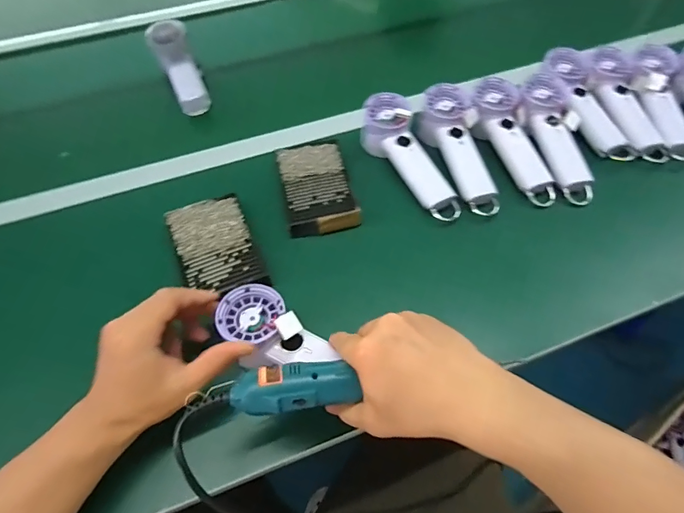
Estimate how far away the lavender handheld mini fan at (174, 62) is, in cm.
67.3
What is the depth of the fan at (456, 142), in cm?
55.3
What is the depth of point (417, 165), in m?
0.517
